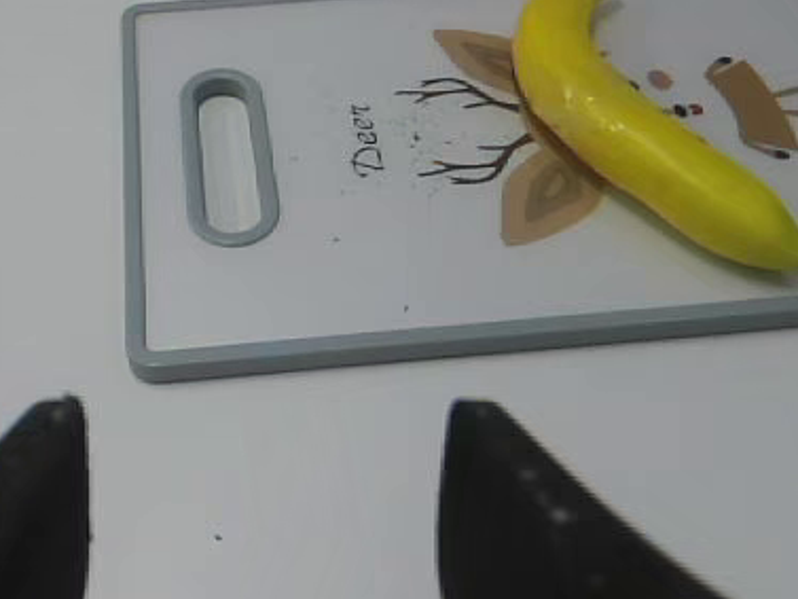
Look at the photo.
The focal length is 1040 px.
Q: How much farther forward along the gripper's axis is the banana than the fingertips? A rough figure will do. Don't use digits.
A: Three hundred thirty-six millimetres
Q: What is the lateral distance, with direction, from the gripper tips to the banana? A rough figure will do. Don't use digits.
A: Right: one hundred forty-two millimetres
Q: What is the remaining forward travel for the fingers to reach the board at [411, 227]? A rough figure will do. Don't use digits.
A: Three hundred seventeen millimetres
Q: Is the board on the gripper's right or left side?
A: Right
